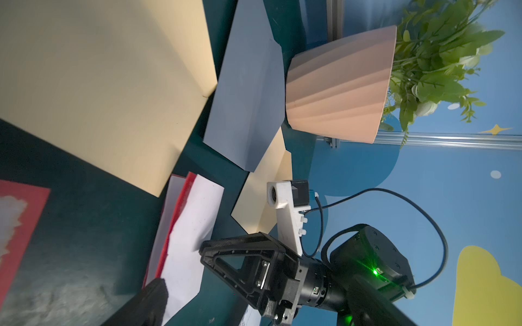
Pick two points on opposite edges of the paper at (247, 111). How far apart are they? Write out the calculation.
Actual size ≈ 20.8 cm
Endpoints: (235, 163), (269, 24)
Size in the image = √((269 - 235)² + (163 - 24)²) = 143 px
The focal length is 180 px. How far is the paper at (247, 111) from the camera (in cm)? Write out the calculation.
Depth = focal length · actual size / size in the image = 180 · 20.8 / 143 = 26.2 cm
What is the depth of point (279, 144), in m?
0.395
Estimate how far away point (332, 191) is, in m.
0.728
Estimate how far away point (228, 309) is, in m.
0.310
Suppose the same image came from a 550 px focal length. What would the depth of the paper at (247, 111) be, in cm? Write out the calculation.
Depth = focal length · actual size / size in the image = 550 · 20.8 / 143 = 80.0 cm
